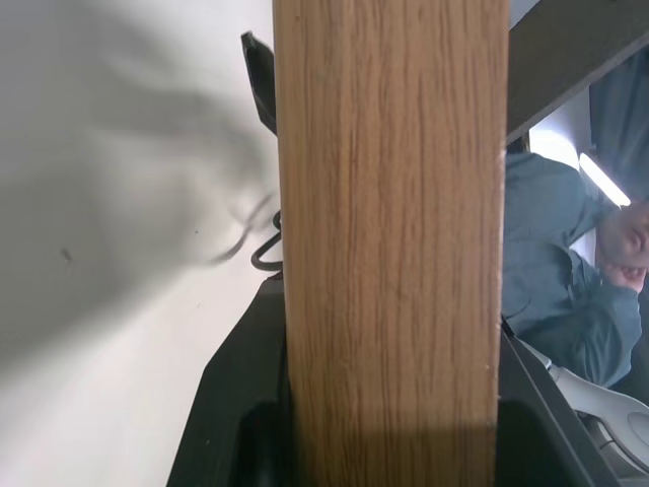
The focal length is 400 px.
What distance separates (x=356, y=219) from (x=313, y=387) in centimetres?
2.4

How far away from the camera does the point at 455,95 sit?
5.3 cm

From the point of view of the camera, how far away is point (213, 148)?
222 millimetres

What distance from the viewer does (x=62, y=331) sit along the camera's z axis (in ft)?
0.375

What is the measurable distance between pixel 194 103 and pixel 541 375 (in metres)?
0.199

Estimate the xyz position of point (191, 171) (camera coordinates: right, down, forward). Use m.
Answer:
(-0.066, -0.036, 0.197)

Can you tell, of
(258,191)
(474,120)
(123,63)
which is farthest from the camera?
(258,191)

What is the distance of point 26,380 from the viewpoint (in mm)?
102

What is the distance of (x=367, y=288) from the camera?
2.11 inches

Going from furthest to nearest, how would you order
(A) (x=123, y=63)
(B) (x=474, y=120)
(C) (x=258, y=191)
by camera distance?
(C) (x=258, y=191) > (A) (x=123, y=63) > (B) (x=474, y=120)

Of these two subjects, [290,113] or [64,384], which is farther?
[64,384]

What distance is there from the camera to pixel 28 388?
10.2cm

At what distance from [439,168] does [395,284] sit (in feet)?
0.054

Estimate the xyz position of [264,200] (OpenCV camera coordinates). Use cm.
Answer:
(-4.4, -3.2, 28.9)

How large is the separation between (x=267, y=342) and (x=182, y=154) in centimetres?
14.9

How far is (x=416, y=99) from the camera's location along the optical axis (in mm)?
52

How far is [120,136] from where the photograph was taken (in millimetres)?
149

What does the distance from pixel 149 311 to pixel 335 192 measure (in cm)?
12.5

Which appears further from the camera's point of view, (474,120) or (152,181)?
(152,181)

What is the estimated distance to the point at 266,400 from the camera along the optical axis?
0.188 feet

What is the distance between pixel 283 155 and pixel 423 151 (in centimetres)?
1.9

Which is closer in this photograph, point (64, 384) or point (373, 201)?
point (373, 201)

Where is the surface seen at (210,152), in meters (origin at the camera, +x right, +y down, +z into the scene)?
(-0.062, -0.051, 0.218)
